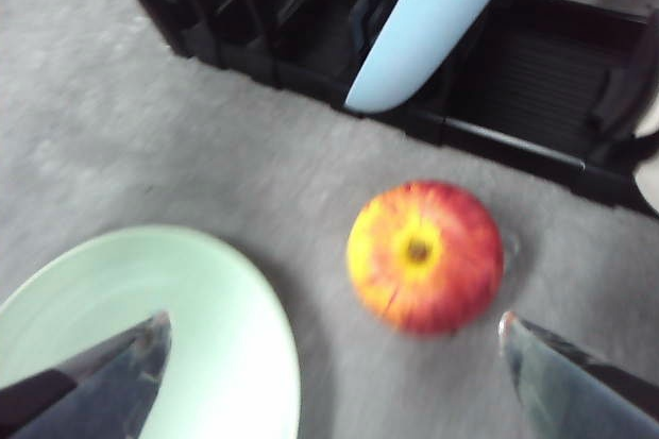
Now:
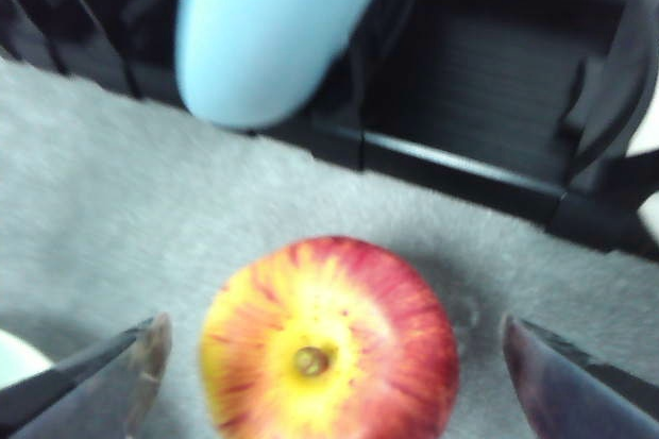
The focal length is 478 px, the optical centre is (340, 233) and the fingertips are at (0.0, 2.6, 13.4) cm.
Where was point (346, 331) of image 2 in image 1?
[439, 232]
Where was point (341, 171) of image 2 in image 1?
[425, 145]
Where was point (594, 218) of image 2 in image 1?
[605, 183]
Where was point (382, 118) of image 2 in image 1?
[458, 107]
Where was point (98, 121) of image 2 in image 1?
[249, 104]
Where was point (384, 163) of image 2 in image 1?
[457, 140]
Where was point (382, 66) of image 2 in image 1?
[463, 67]
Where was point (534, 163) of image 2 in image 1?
[566, 143]
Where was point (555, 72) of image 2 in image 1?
[587, 77]
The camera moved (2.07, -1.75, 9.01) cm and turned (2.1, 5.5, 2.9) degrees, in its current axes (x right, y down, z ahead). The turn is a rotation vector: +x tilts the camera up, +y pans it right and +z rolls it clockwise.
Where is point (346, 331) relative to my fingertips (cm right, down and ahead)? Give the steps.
Same point in image 1: (439, 232)
Lens distortion: small
Without the rotation = (439, 232) rotated by (-2.1, -5.5, -2.9) degrees = (392, 246)
Shift in y = 246 - 331 = -85 px
Pixels from centre = 246 - 233 = 13 px
Depth = (focal length * move down - pixels from centre * move ahead) / shift = (478 * (-1.75) - 13 * 9.01) / (-85) = (-836.5 - 117.13) / (-85) = -953.63 / (-85) = 11.2 cm
Right of the camera = (x - centre x) * depth / focal length = (346 - 340) * 11.2 / 478 = 0.1 cm
Down from the camera = (y - centre y) * depth / focal length = (331 - 233) * 11.2 / 478 = 2.3 cm
From the fingertips = (right, down, depth) - fingertips = (0.1, 2.3, 11.2) - (0.0, 2.6, 13.4) = (0.1, -0.3, -2.2) cm
Is that point where the fingertips would close? maybe
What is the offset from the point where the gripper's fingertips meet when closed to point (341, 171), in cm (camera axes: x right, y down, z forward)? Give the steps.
Same point in image 1: (425, 145)
Lens distortion: small
Without the rotation = (425, 145) rotated by (-2.1, -5.5, -2.9) degrees = (374, 161)
Shift in x = 374 - 341 = 33 px
Pixels from centre = 374 - 340 = 34 px
Depth = (focal length * move right - pixels from centre * move ahead) / shift = (478 * 2.07 - 34 * 9.01) / 33 = (989.46 - 306.34) / 33 = 683.12 / 33 = 20.7 cm
Right of the camera = (x - centre x) * depth / focal length = (341 - 340) * 20.7 / 478 = 0.0 cm
Down from the camera = (y - centre y) * depth / focal length = (171 - 233) * 20.7 / 478 = -2.7 cm
From the fingertips = (right, down, depth) - fingertips = (0.0, -2.7, 20.7) - (0.0, 2.6, 13.4) = (0.0, -5.3, 7.3) cm
Is that point where the fingertips would close? no
